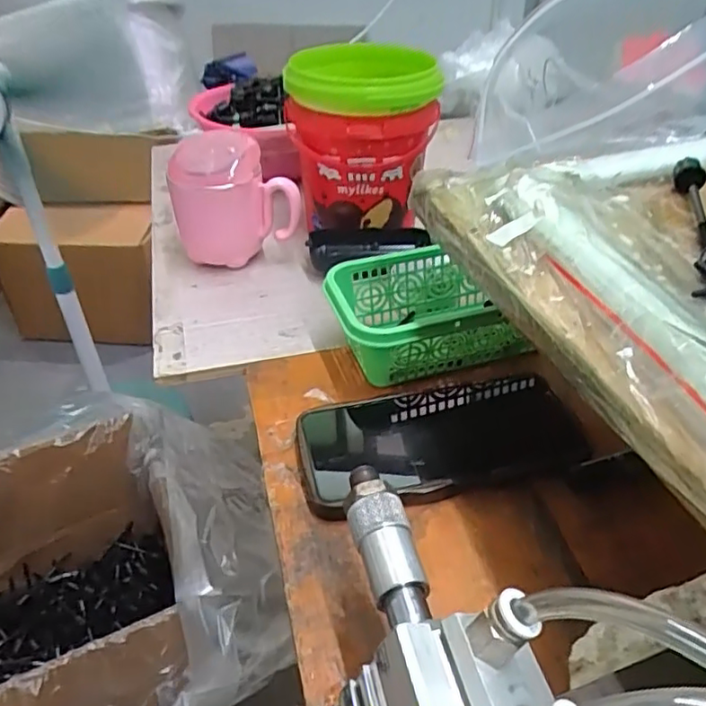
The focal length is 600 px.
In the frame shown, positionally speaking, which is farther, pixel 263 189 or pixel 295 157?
pixel 295 157

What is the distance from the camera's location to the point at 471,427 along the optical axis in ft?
1.448

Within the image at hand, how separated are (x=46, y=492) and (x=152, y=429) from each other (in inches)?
6.27

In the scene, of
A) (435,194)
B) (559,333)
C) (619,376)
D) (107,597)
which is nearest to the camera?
(619,376)

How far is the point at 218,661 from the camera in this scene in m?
0.528

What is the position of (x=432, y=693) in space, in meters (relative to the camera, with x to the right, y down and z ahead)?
(0.023, 0.097, 0.172)

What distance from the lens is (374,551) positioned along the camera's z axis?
0.234 meters

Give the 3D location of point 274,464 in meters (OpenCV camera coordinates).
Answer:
(-0.047, 0.067, 0.360)

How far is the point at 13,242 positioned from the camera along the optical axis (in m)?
1.486

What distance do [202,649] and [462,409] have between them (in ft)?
1.062

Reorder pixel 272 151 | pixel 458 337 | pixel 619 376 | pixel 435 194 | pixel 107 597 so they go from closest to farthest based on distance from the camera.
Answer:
pixel 619 376 < pixel 435 194 < pixel 458 337 < pixel 272 151 < pixel 107 597

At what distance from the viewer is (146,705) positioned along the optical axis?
57.4 cm

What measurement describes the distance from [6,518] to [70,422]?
140 mm

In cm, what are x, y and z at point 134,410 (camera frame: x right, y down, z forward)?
(-28.4, 7.4, 78.0)

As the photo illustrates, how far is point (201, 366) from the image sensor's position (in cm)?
43.6

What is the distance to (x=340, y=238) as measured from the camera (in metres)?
0.545

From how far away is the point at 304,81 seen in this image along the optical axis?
496 mm

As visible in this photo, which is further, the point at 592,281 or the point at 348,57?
the point at 348,57

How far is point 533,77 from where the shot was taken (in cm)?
54.9

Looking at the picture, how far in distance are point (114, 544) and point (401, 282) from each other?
0.657 metres

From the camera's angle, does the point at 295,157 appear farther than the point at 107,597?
No

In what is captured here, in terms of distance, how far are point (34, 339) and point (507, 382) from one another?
62.17 inches

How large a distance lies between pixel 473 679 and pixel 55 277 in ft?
3.741
